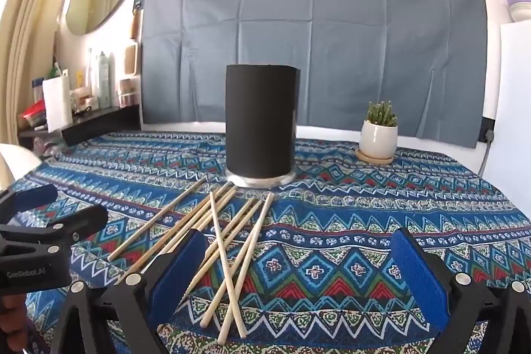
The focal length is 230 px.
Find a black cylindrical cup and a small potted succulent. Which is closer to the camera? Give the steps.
Black cylindrical cup: pixel (261, 95), depth ~ 27.4 cm
Small potted succulent: pixel (380, 127), depth ~ 41.0 cm
Compare the depths: 27.4 < 41.0
Answer: black cylindrical cup
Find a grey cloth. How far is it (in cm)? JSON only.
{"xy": [371, 24], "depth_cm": 52.3}
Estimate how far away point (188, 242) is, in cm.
9.0
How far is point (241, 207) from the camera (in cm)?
26.2
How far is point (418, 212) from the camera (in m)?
0.27
